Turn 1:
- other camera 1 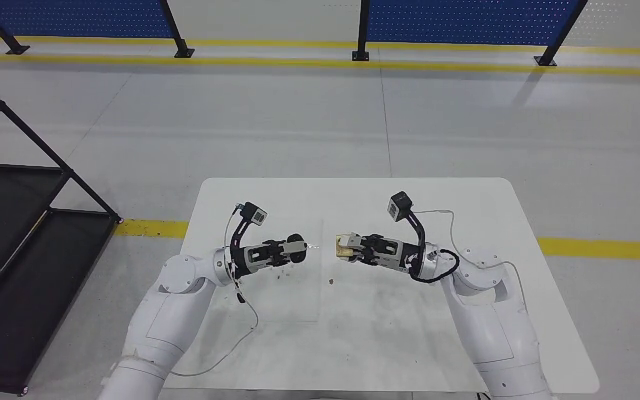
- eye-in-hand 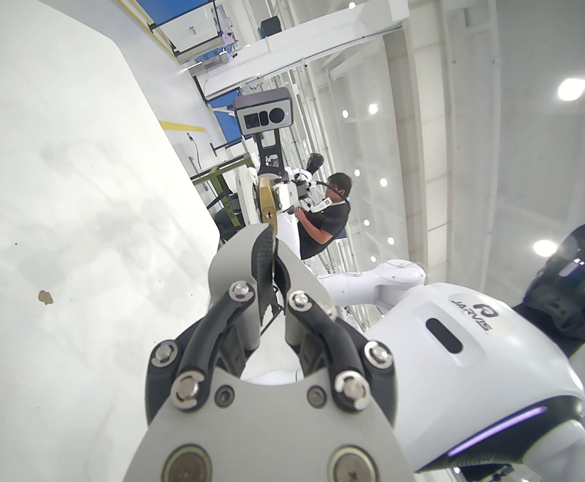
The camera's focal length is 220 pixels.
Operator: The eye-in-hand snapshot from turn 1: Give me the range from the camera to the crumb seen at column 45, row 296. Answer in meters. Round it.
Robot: The picture puts the crumb seen at column 45, row 296 at a depth of 0.18 m.
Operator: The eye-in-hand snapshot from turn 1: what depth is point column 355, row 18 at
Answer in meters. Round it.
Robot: The camera depth at point column 355, row 18 is 3.15 m.
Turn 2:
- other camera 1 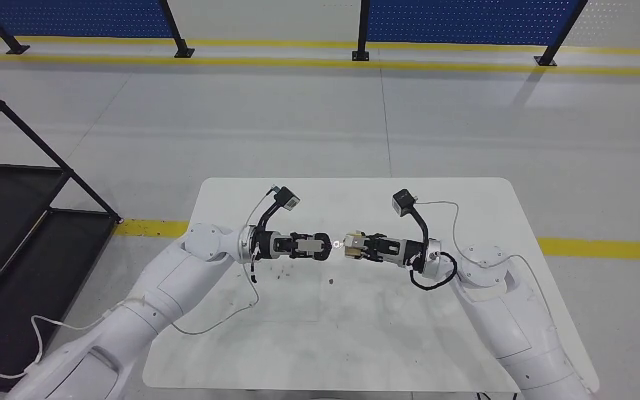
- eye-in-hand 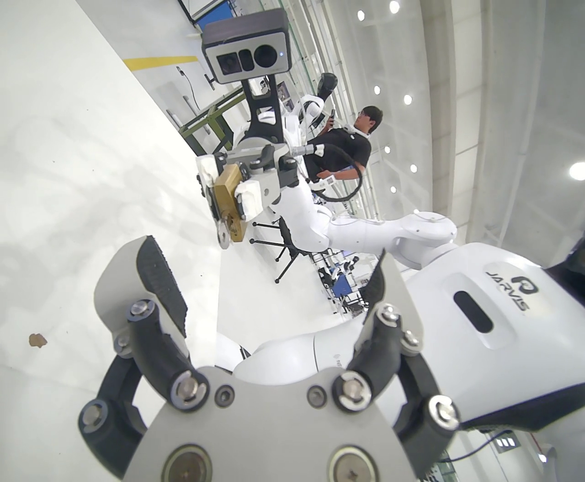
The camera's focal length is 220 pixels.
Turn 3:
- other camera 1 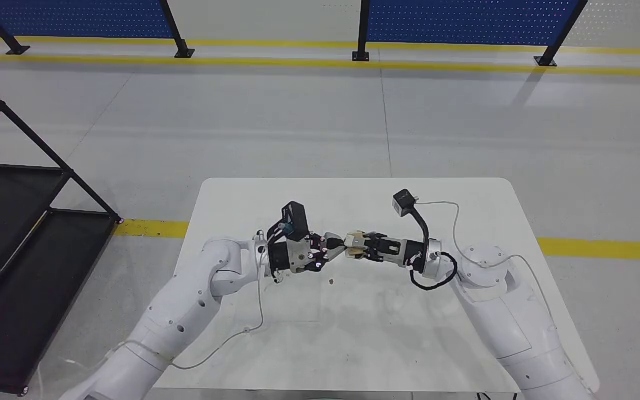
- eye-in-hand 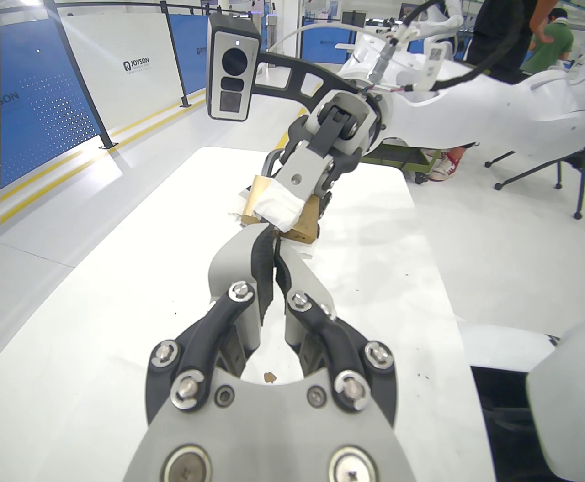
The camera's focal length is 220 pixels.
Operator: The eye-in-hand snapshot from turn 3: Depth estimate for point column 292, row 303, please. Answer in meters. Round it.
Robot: In camera coordinates, point column 292, row 303 has a depth of 0.08 m.
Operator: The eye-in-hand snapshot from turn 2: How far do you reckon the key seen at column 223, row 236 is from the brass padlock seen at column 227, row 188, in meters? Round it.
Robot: The key seen at column 223, row 236 and the brass padlock seen at column 227, row 188 sit about 0.03 m from each other.
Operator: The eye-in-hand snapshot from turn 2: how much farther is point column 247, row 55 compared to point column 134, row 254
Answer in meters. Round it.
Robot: Measured from the camera, point column 247, row 55 sits behind point column 134, row 254 by 0.08 m.
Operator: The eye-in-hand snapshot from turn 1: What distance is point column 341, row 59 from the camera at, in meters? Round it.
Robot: The camera is separated from point column 341, row 59 by 4.42 m.
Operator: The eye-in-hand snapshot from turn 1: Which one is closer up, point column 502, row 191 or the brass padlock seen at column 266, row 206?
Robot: Looking at point column 502, row 191 and the brass padlock seen at column 266, row 206, what sits nearer the lens is the brass padlock seen at column 266, row 206.
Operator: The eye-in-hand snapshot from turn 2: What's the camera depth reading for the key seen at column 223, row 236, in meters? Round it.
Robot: In camera coordinates, the key seen at column 223, row 236 has a depth of 0.14 m.
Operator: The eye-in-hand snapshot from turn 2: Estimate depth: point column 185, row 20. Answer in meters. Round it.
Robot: The z-distance from the camera to point column 185, row 20 is 4.02 m.
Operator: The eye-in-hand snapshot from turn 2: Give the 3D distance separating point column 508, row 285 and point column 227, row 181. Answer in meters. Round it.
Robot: Measured in 3D, the distance from point column 508, row 285 to point column 227, row 181 is 0.41 m.
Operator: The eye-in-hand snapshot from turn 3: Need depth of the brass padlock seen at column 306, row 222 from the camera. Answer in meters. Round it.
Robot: Measured from the camera, the brass padlock seen at column 306, row 222 is 0.13 m away.
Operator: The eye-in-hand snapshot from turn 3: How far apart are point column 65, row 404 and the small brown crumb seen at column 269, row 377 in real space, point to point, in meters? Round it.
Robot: As the crow flies, point column 65, row 404 to the small brown crumb seen at column 269, row 377 is 0.23 m.
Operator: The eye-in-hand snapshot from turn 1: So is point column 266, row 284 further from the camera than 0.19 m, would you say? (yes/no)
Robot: no
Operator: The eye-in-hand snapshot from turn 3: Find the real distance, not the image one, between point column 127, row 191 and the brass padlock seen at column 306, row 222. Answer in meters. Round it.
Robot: distance from point column 127, row 191 to the brass padlock seen at column 306, row 222 is roughly 1.86 m
